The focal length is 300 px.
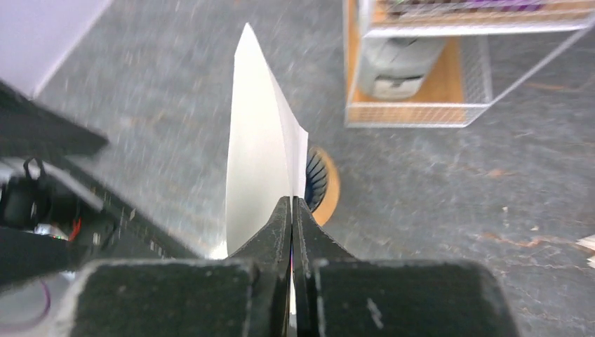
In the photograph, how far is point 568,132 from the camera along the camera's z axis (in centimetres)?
47.7

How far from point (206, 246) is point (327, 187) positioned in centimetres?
27.3

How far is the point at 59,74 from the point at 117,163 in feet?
0.844

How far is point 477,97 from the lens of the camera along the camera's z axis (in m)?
0.460

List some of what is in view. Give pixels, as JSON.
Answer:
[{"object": "flattened coffee filter", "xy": [255, 148]}]

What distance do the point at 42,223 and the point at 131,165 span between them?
15.8cm

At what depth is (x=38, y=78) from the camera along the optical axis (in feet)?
2.079

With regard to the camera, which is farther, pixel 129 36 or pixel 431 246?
pixel 129 36

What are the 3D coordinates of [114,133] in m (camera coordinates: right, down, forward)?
(-0.349, -0.068, 0.578)

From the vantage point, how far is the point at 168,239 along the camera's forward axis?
51.9 cm

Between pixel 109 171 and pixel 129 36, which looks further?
pixel 129 36

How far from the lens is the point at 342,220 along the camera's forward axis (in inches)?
19.19

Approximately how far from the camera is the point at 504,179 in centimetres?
47.2

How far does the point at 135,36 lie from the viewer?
0.627 meters

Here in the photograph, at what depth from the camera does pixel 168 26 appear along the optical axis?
622mm

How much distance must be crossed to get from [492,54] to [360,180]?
0.323 metres

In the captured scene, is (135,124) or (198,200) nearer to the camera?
(198,200)

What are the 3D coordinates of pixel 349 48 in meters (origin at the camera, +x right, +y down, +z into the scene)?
(0.098, -0.222, 0.553)
